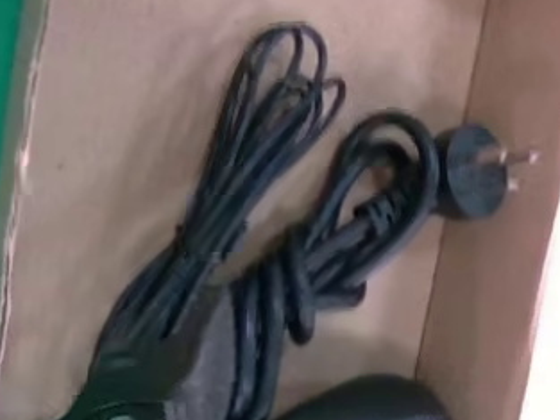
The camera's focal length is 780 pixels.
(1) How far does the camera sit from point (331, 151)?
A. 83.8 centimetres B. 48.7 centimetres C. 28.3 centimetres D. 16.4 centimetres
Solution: C. 28.3 centimetres
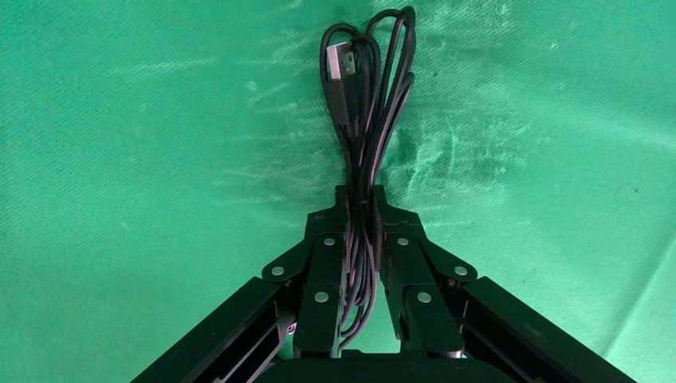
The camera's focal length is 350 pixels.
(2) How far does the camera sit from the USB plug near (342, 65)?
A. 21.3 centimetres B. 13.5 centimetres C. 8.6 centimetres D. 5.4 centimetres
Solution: B. 13.5 centimetres
